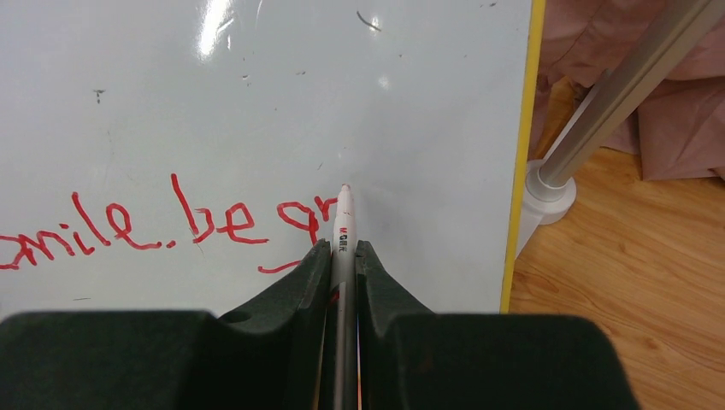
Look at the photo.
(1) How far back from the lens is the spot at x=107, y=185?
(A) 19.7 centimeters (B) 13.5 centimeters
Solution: A
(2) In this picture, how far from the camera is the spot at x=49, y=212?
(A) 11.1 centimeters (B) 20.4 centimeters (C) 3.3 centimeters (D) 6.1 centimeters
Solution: B
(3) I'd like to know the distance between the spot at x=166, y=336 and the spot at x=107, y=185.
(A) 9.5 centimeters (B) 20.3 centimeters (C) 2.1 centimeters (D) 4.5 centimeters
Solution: B
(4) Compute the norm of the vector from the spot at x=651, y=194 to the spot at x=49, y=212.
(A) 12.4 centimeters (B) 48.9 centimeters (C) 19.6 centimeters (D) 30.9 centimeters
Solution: B
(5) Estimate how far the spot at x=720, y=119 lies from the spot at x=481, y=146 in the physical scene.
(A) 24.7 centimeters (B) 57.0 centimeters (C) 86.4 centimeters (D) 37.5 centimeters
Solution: A
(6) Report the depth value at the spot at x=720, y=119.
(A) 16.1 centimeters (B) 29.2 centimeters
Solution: B
